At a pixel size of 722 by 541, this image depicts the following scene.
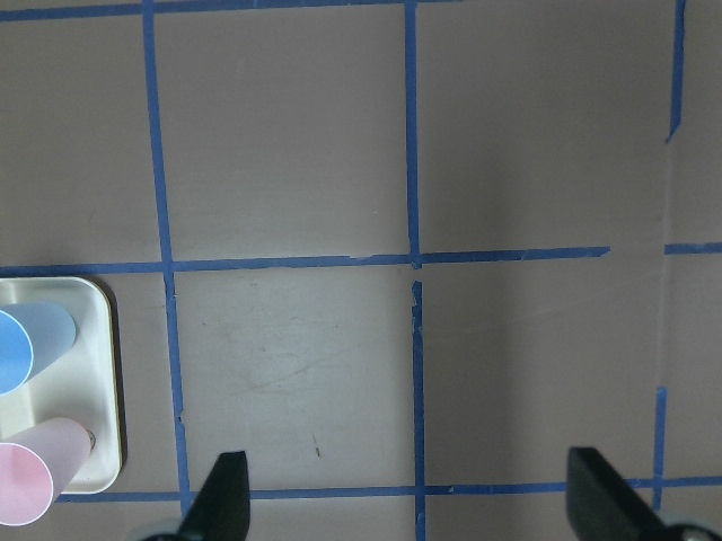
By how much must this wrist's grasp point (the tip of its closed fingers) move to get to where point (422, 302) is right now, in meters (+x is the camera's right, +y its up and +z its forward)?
(0.044, 0.028, 0.345)

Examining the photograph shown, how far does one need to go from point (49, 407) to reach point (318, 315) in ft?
0.94

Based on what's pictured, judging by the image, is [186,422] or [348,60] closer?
[348,60]

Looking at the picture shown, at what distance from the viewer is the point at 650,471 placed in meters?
0.53

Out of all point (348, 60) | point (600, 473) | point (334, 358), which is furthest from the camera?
point (334, 358)

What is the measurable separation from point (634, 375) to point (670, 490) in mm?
129

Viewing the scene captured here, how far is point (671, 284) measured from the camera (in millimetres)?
501

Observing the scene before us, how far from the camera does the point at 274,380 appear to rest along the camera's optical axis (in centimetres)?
51.8

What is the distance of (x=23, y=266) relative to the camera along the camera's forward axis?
506 mm

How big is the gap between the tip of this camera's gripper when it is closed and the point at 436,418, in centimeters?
37.6

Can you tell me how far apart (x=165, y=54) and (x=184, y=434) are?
366mm

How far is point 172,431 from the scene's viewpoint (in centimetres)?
52.6

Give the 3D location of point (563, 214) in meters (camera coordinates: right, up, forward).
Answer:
(0.188, 0.055, 0.493)

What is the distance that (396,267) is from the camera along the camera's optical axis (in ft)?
1.65

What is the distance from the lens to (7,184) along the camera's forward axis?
495mm

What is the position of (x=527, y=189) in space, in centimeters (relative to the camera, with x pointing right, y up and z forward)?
(15.3, 7.8, 49.0)

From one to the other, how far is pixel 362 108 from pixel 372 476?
0.36 m

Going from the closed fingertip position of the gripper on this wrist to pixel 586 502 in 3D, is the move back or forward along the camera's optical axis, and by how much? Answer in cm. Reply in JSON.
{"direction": "back", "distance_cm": 2.7}

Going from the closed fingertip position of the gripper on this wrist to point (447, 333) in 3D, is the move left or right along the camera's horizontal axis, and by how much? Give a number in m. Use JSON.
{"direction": "right", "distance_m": 0.069}

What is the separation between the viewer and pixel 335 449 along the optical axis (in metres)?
0.53

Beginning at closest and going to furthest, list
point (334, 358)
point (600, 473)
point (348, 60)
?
point (600, 473) < point (348, 60) < point (334, 358)

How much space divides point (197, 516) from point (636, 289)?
0.49 m

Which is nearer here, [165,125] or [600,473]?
[600,473]

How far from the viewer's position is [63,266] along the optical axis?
505mm

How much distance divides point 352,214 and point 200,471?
30.3cm

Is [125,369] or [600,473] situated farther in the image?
[125,369]

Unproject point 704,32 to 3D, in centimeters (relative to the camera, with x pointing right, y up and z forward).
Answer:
(30.8, 21.8, 47.0)
